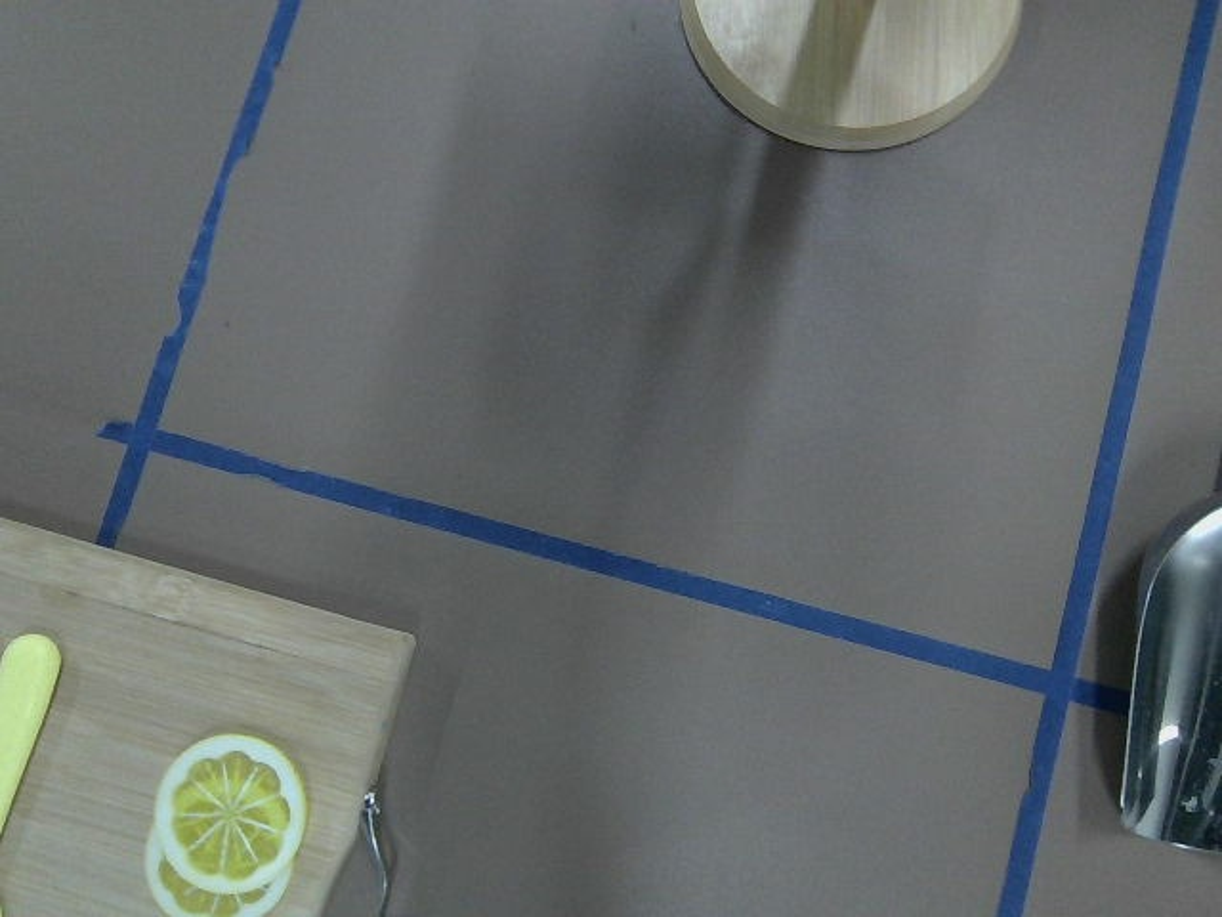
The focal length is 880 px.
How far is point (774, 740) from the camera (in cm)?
36.1
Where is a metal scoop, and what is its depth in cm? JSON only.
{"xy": [1173, 753], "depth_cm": 34.3}
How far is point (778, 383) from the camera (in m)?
0.377
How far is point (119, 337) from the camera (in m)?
0.384
